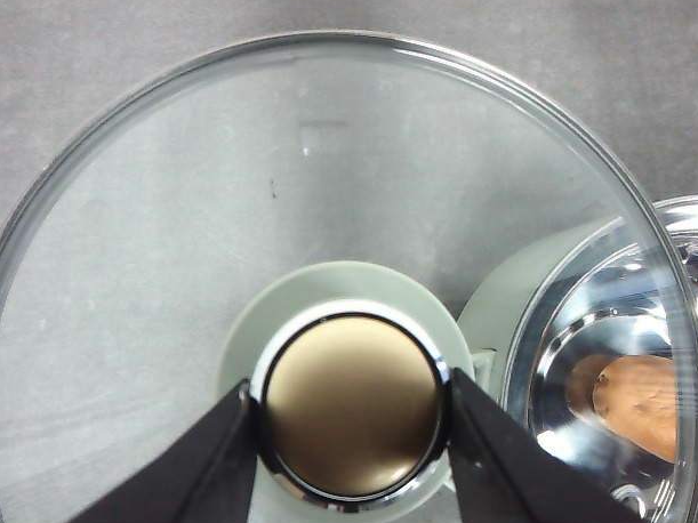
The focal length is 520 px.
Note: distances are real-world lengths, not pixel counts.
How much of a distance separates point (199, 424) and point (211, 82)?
0.373ft

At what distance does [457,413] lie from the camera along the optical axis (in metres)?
0.11

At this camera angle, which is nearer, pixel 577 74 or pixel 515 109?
pixel 515 109

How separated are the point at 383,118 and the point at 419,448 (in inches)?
13.41

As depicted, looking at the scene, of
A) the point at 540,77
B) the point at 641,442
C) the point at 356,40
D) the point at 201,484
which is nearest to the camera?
the point at 201,484

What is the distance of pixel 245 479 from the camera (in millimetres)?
108

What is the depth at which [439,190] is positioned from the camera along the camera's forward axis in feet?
1.33

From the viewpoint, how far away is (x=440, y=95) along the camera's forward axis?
41.2 centimetres

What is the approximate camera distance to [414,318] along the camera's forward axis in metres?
0.13

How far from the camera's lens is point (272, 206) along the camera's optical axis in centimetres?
40.3

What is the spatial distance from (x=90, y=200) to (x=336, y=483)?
361 millimetres

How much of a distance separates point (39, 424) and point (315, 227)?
0.746 feet

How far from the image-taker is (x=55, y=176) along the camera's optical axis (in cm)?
16.3

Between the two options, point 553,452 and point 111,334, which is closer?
point 553,452

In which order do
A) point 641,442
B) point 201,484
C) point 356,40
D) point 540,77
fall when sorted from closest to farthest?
point 201,484 < point 356,40 < point 641,442 < point 540,77

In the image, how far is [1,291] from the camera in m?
0.16

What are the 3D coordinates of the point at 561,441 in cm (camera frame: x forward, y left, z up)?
(31.9, -13.1, -11.1)

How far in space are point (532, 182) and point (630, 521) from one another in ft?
1.19

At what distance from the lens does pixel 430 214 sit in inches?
15.95

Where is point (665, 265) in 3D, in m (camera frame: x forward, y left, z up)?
(0.172, -0.106, -0.001)

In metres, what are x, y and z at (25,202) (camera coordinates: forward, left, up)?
(0.162, 0.099, 0.018)

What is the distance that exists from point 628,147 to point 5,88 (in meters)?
0.49

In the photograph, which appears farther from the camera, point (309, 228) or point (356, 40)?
point (309, 228)
